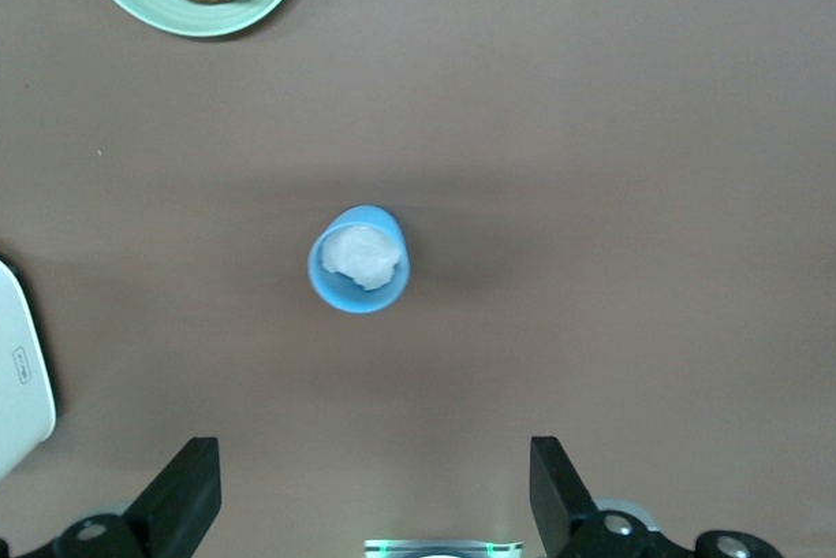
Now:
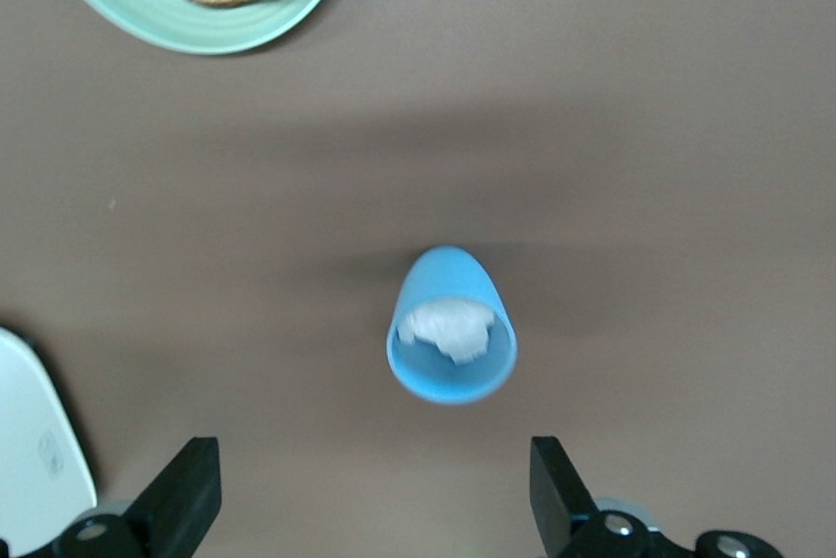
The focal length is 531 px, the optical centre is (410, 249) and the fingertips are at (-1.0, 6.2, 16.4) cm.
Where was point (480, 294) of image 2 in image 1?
[389, 233]
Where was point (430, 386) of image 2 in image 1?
[342, 301]
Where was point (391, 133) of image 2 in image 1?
[329, 111]
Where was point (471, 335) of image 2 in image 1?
[381, 271]
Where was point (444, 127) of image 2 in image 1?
[371, 109]
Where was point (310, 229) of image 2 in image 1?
[262, 183]
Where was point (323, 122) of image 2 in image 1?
[276, 98]
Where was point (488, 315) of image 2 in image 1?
[395, 256]
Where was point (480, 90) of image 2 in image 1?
[398, 83]
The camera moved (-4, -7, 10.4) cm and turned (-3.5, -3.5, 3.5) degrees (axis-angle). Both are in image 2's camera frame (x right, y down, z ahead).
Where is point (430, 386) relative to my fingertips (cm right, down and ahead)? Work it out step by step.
Same point in image 1: (342, 301)
Lens distortion: small
Without the rotation = (342, 301) rotated by (3.5, 3.5, -3.5) degrees = (377, 271)
Disparity in y = 271 - 386 = -115 px
Pixels from centre = 271 - 249 = 22 px
Depth = (focal length × move down - pixels from centre × move ahead) / disparity = (531 × (-7) - 22 × 10.4) / (-115) = (-3717 - 228.8) / (-115) = -3945.8 / (-115) = 34.3 cm
Right of the camera = (x - centre x) × depth / focal length = (430 - 410) × 34.3 / 531 = 1.3 cm
Down from the camera = (y - centre y) × depth / focal length = (386 - 249) × 34.3 / 531 = 8.8 cm
From the fingertips = (right, down, depth) - fingertips = (1.3, 8.8, 34.3) - (-1.0, 6.2, 16.4) = (2.3, 2.6, 17.9) cm
Would the fingertips close on that exact spot? no
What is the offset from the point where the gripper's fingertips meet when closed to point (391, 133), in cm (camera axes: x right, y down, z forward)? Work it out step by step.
Same point in image 1: (329, 111)
Lens distortion: small
Without the rotation = (329, 111) rotated by (3.5, 3.5, -3.5) degrees = (351, 81)
Disparity in y = 81 - 133 = -52 px
Pixels from centre = 81 - 249 = -168 px
Depth = (focal length × move down - pixels from centre × move ahead) / disparity = (531 × (-7) - (-168) × 10.4) / (-52) = (-3717 - (-1747.2)) / (-52) = -1969.8 / (-52) = 37.9 cm
Right of the camera = (x - centre x) × depth / focal length = (391 - 410) × 37.9 / 531 = -1.4 cm
Down from the camera = (y - centre y) × depth / focal length = (133 - 249) × 37.9 / 531 = -8.3 cm
From the fingertips = (right, down, depth) - fingertips = (-1.4, -8.3, 37.9) - (-1.0, 6.2, 16.4) = (-0.4, -14.5, 21.5) cm
Would the fingertips close on that exact spot? no
